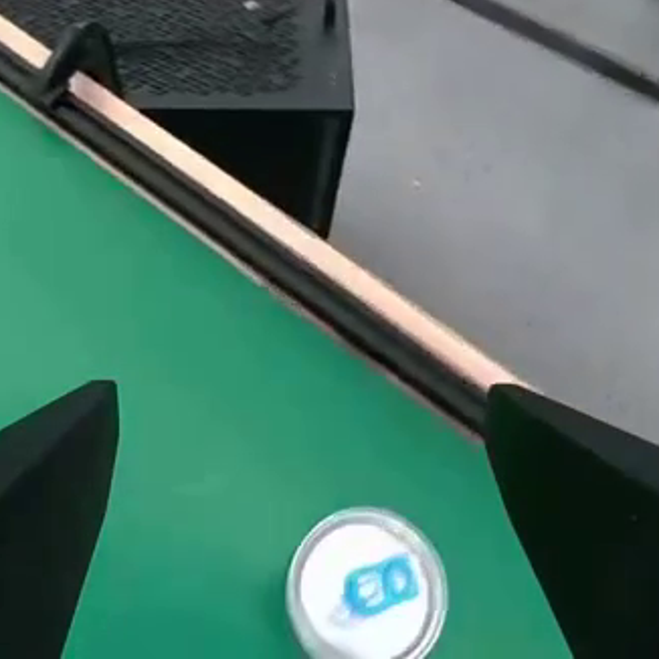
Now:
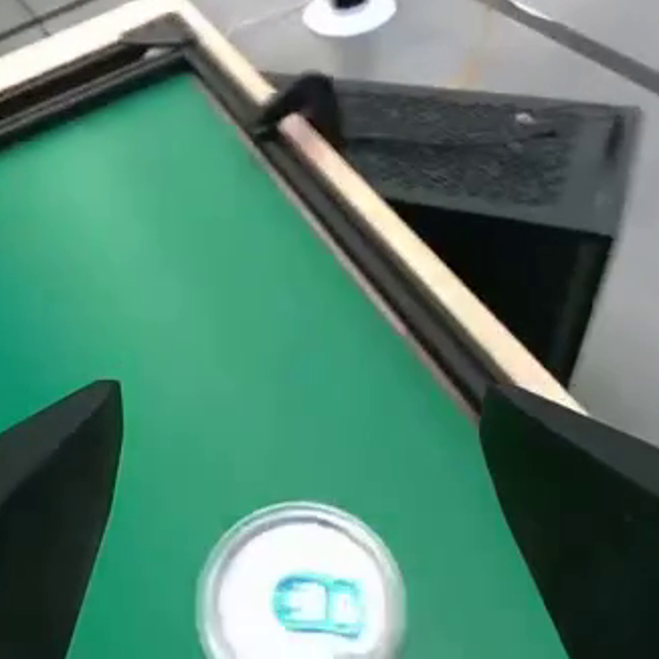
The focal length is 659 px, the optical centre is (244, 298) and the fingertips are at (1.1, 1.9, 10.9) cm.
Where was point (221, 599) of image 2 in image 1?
[302, 592]
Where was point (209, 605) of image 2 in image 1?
[293, 599]
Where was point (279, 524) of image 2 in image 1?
[341, 526]
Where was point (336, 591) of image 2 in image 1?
[395, 569]
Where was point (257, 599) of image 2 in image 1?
[339, 596]
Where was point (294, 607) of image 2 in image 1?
[369, 592]
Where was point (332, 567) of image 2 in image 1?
[384, 551]
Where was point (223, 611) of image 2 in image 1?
[305, 603]
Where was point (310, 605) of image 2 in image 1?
[380, 586]
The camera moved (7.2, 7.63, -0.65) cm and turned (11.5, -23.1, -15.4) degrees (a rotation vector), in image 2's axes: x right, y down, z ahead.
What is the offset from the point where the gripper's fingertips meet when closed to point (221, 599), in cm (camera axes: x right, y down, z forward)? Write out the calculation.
In image 1: (302, 592)
Lens distortion: small
Corrected for the turn = (302, 592) rotated by (-11.5, 23.1, 15.4) degrees = (494, 861)
Parallax in x = 494 - 221 = 273 px
Pixels from centre = 494 - 244 = 250 px
Depth = (focal length × move right - pixels from centre × move ahead) / parallax = (659 × 7.2 - 250 × (-0.65)) / 273 = (4744.8 - (-162.5)) / 273 = 4907.3 / 273 = 18.0 cm
Right of the camera = (x - centre x) × depth / focal length = (221 - 244) × 18.0 / 659 = -0.6 cm
Down from the camera = (y - centre y) × depth / focal length = (599 - 298) × 18.0 / 659 = 8.2 cm
Offset = (right, down, depth) - fingertips = (-0.6, 8.2, 18.0) - (1.1, 1.9, 10.9) = (-1.7, 6.3, 7.1) cm
If I closed now, would that point be between the fingertips? no
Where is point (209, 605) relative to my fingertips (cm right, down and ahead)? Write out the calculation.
In image 1: (293, 599)
Lens distortion: small
Corrected for the turn = (293, 599) rotated by (-11.5, 23.1, 15.4) degrees = (480, 863)
Parallax in x = 480 - 209 = 271 px
Pixels from centre = 480 - 244 = 236 px
Depth = (focal length × move right - pixels from centre × move ahead) / parallax = (659 × 7.2 - 236 × (-0.65)) / 271 = (4744.8 - (-153.4)) / 271 = 4898.2 / 271 = 18.1 cm
Right of the camera = (x - centre x) × depth / focal length = (209 - 244) × 18.1 / 659 = -1.0 cm
Down from the camera = (y - centre y) × depth / focal length = (605 - 298) × 18.1 / 659 = 8.4 cm
Offset = (right, down, depth) - fingertips = (-1.0, 8.4, 18.1) - (1.1, 1.9, 10.9) = (-2.1, 6.5, 7.2) cm
If I closed now, would that point be between the fingertips? no
